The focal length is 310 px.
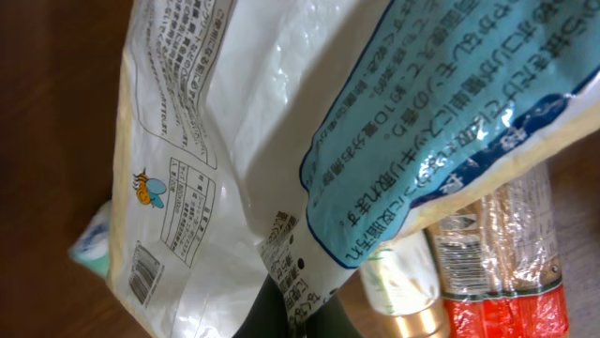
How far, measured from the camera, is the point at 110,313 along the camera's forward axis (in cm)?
26.1

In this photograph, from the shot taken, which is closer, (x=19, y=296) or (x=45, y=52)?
(x=45, y=52)

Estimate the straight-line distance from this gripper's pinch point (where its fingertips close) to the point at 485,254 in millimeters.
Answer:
159

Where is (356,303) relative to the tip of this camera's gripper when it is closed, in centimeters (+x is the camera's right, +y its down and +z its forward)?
(4.5, 7.4, 14.8)

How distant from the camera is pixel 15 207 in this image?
0.247 meters

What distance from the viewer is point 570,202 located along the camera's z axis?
0.221 m

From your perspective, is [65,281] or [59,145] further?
[65,281]

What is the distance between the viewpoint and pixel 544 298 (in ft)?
0.662

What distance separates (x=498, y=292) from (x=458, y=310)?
0.093ft

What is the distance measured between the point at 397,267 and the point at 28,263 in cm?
30.1

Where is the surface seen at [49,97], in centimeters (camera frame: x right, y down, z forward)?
(-19.1, -5.5, 22.8)

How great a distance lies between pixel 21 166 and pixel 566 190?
41.8cm

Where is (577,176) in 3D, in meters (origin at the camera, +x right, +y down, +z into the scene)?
(0.198, 0.005, 0.217)

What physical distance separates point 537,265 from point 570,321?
8.7 centimetres

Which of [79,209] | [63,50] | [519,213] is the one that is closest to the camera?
[519,213]

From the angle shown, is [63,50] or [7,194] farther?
[7,194]

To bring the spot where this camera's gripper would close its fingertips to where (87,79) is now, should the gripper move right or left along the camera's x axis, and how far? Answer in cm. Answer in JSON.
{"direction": "left", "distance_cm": 15.8}

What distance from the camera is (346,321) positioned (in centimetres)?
6.2

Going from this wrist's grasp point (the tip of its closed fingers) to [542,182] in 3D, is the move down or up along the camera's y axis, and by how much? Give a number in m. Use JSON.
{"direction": "up", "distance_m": 0.026}

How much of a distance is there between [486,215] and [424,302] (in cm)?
6.8

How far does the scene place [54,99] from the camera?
0.229 meters

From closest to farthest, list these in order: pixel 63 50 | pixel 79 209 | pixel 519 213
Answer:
pixel 519 213
pixel 63 50
pixel 79 209

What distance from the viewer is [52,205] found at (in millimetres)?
245

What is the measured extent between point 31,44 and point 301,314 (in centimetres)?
28.1

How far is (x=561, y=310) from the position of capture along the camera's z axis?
0.672ft

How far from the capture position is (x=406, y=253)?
19.5 cm

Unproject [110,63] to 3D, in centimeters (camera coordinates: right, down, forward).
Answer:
(-14.0, -7.8, 22.1)
